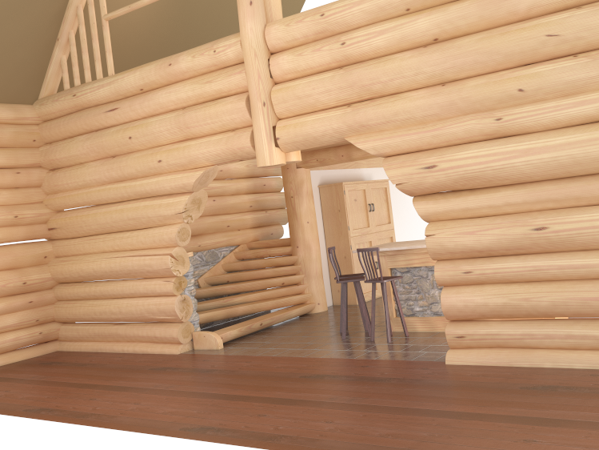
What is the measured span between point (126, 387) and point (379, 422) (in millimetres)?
3980

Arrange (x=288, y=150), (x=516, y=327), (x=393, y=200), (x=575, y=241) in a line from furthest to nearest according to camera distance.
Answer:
(x=393, y=200) > (x=288, y=150) > (x=516, y=327) > (x=575, y=241)

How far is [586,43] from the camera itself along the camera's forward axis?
7.06 m

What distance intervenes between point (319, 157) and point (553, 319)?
643 centimetres

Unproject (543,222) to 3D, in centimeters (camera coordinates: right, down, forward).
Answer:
(256, -3, 740)

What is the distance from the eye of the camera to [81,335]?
40.5ft

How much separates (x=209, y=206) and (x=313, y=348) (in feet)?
14.3

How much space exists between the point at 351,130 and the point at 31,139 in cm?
655

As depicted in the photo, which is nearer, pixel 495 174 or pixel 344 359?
pixel 495 174

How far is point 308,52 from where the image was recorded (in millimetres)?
9069

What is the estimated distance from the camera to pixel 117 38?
1315cm

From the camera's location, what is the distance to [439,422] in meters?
6.08

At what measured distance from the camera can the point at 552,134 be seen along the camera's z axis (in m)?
7.31

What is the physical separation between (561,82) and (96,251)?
8081 millimetres

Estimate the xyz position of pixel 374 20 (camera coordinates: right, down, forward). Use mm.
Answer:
(911, -2476, 8547)

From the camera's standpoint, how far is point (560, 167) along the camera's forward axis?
7241 millimetres

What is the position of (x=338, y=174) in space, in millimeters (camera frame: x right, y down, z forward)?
(819, -1045, 14800)

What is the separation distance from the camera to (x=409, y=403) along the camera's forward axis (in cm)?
676

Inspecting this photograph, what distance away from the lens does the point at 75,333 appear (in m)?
12.5

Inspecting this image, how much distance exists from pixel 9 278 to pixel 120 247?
203cm

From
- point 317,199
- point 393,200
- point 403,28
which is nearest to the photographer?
point 403,28

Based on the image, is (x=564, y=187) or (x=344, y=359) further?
(x=344, y=359)

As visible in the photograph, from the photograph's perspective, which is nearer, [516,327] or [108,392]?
[516,327]
